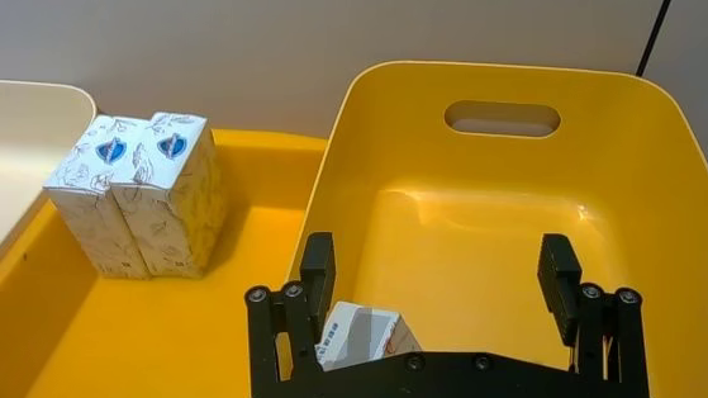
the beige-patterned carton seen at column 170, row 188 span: 10.8 centimetres
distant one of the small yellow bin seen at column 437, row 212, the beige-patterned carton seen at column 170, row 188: The small yellow bin
